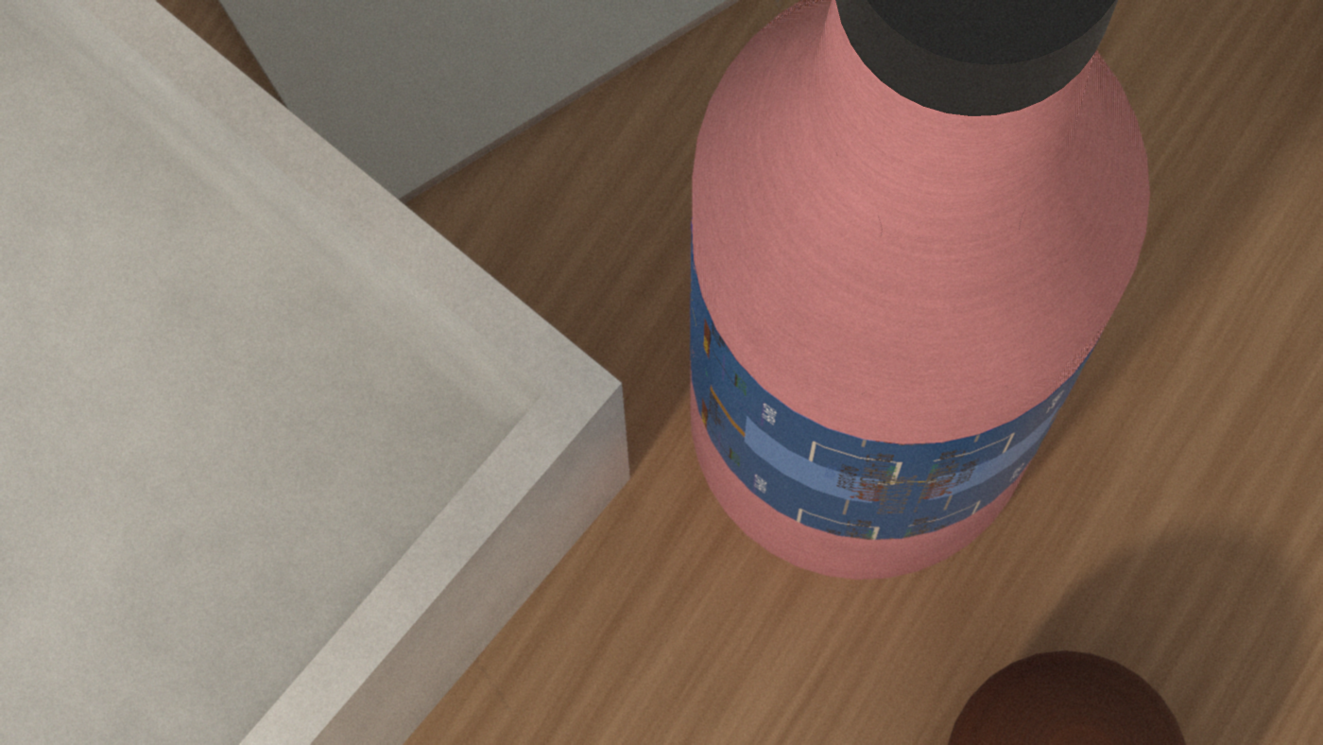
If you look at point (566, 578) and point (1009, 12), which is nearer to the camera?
point (1009, 12)

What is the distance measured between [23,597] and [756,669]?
0.415ft

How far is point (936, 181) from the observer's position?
35.2 centimetres

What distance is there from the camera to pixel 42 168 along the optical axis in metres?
0.55

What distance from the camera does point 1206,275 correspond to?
21.48 inches

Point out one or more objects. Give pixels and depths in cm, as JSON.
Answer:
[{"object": "bottle", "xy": [902, 267], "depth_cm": 37.3}]

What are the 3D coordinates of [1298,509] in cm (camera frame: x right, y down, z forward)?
(11.0, 2.4, 53.6)

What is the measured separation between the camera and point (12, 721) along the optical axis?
526mm

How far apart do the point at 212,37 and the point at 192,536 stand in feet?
0.30

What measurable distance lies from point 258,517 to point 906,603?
0.370 ft

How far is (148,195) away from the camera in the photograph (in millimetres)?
547

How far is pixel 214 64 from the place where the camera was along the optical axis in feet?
1.56

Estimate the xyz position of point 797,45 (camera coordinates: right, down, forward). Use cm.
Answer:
(1.7, -4.0, 38.0)

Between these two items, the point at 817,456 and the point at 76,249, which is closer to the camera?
the point at 817,456

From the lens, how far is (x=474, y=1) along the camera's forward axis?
21.79 inches

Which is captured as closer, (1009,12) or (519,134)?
(1009,12)

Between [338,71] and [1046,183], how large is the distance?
21.3cm

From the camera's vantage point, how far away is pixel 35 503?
0.54 metres
